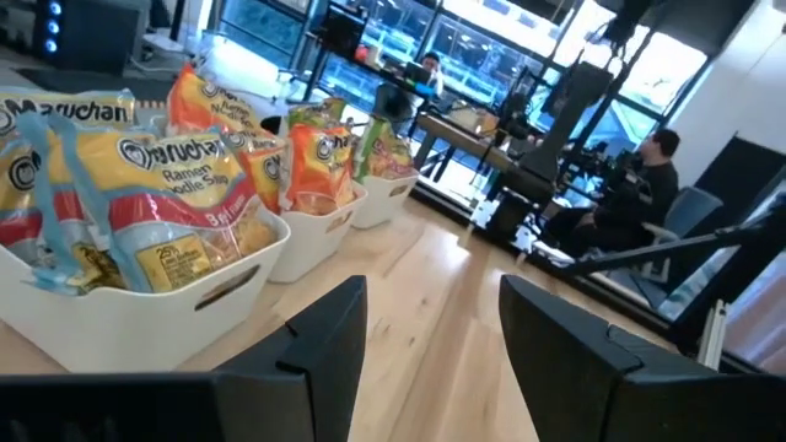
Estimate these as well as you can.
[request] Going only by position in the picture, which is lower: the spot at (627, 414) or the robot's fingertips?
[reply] The spot at (627, 414)
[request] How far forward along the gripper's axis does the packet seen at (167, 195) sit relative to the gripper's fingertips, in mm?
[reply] Approximately 120 millimeters
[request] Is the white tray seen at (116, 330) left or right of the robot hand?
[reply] Left
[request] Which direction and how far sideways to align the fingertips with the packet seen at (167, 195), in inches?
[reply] Left 5.6 inches
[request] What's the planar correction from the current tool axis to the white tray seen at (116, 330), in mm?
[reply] Left 156 millimeters, down 66 millimeters
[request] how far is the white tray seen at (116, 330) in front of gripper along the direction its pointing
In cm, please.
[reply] Approximately 7.6 centimeters
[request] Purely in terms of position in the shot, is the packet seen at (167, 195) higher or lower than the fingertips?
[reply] Higher
